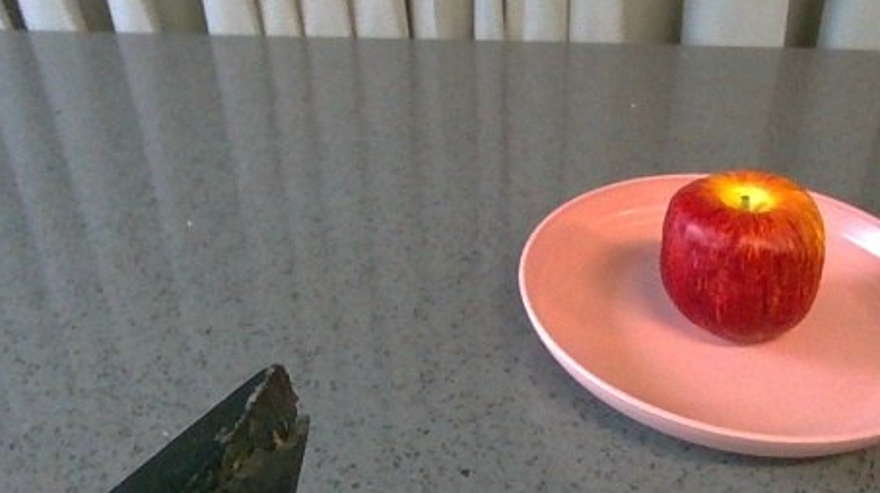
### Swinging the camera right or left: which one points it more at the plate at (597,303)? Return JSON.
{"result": "right"}

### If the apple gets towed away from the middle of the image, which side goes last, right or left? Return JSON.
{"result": "left"}

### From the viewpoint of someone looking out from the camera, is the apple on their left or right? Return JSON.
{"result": "right"}

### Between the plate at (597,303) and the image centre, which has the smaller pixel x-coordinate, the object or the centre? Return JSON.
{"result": "the centre"}

